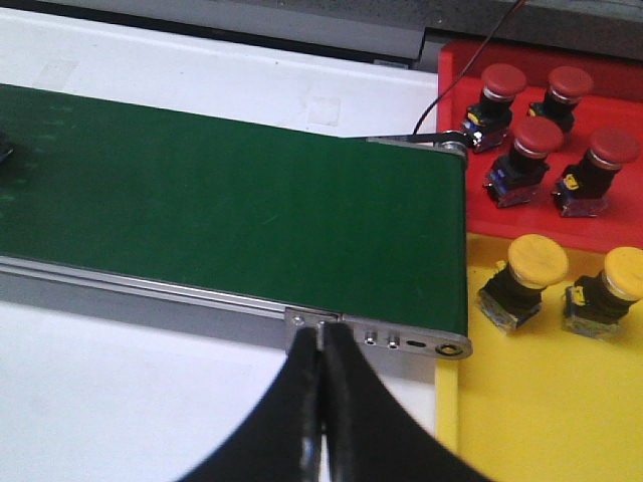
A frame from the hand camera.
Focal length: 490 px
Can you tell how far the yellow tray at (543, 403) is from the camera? roughly 0.335 meters
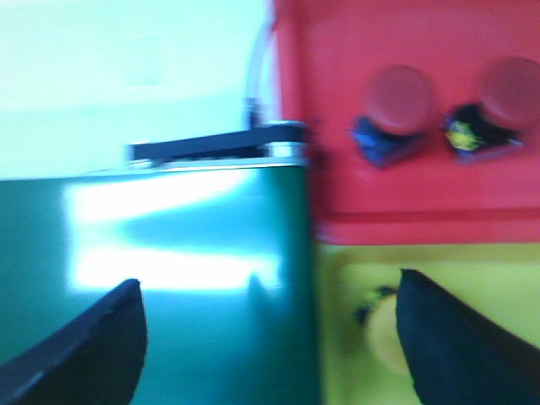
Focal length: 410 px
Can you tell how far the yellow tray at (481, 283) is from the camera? roughly 0.272 meters
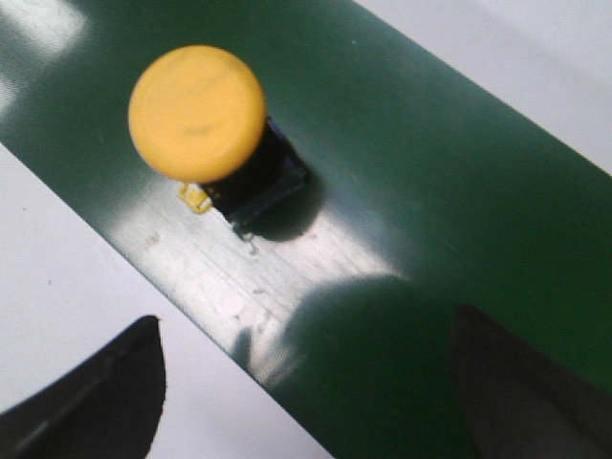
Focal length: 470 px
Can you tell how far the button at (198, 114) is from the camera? roughly 0.113 meters
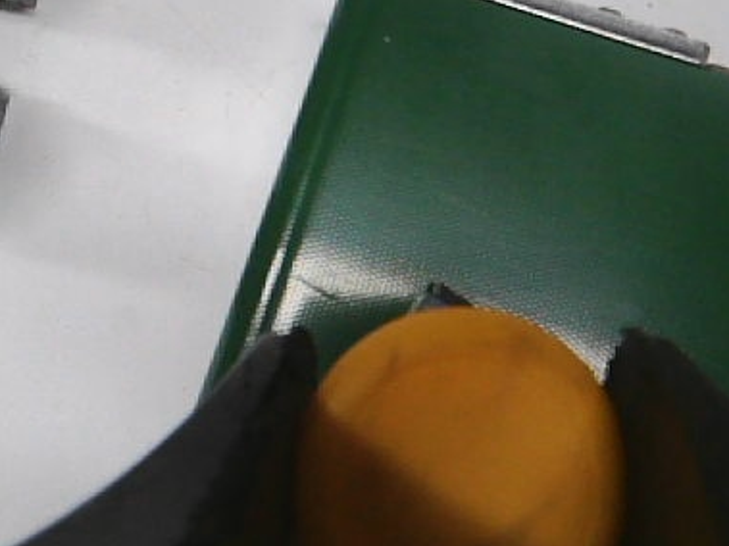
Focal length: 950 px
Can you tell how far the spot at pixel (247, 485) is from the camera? roughly 0.084 meters
